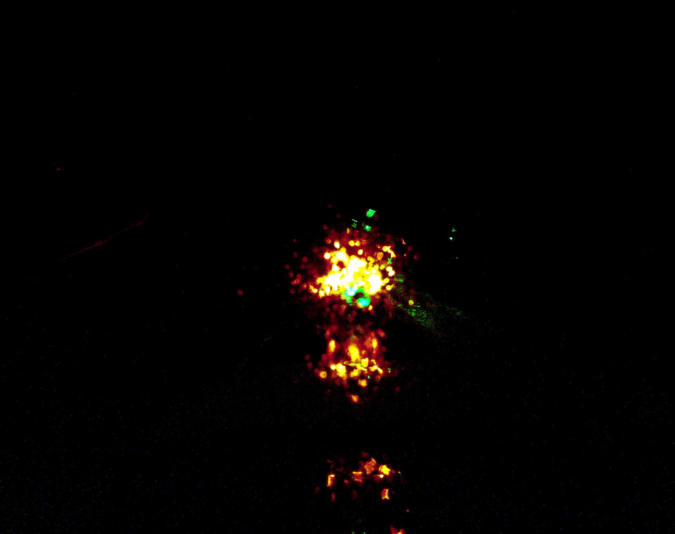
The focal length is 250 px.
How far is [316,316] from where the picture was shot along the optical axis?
25.1 ft

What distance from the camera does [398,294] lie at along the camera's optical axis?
11831mm

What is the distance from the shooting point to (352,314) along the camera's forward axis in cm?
801

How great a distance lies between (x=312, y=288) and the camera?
16769 mm

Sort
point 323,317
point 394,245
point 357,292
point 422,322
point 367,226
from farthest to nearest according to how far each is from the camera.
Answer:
point 367,226, point 394,245, point 357,292, point 323,317, point 422,322

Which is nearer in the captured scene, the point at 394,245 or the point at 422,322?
the point at 422,322

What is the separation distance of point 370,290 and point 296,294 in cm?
681

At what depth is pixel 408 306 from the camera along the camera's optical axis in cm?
831

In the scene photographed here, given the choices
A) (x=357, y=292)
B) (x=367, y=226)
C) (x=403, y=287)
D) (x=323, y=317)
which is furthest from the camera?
(x=367, y=226)

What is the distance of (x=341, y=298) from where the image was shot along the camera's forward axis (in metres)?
8.11

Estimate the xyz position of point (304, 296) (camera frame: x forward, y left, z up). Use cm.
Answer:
(1291, 195, -156)

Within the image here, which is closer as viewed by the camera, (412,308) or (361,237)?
(412,308)

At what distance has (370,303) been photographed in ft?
27.2

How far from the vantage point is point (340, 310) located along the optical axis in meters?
8.10

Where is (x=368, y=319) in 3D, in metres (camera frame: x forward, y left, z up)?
(7.78, -0.80, -1.64)

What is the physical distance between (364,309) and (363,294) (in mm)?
623

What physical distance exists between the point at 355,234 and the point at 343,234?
2.78 meters

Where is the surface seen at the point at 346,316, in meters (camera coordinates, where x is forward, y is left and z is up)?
(8.01, -0.12, -1.58)

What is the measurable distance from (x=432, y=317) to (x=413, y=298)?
342 cm

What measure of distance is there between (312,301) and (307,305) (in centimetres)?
84

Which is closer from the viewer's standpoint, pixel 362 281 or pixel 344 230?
pixel 362 281

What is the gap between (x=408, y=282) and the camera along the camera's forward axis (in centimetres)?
1544

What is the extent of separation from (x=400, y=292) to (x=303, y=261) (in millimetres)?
44273
